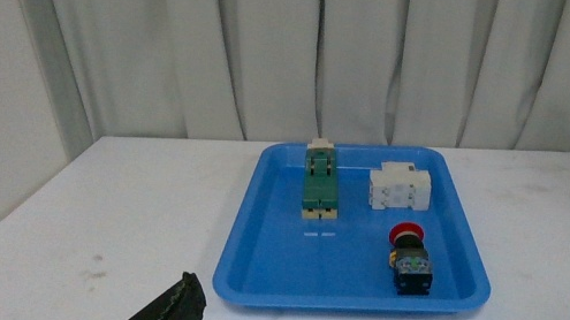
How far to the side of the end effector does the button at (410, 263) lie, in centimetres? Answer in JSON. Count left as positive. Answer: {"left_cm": -6.1}
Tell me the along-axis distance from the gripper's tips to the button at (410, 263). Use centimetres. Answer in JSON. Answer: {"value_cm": 28.0}
